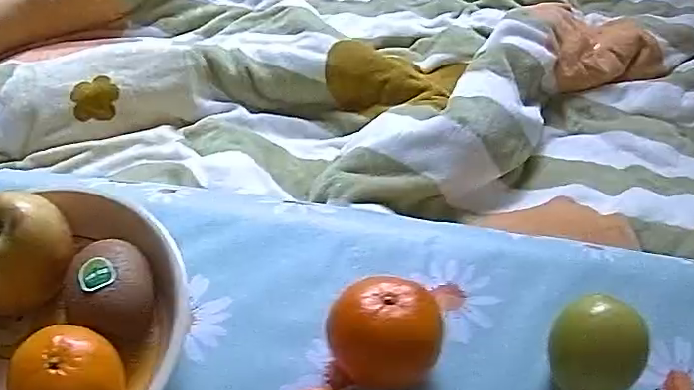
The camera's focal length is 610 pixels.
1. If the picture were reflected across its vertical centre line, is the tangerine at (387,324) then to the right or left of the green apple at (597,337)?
Right.
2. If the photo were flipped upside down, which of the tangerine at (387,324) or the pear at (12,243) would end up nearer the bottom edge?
The pear.
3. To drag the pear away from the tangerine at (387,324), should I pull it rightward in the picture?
No.
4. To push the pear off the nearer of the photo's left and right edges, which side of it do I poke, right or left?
Right.
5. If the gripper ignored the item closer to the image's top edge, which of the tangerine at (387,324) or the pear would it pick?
The tangerine.
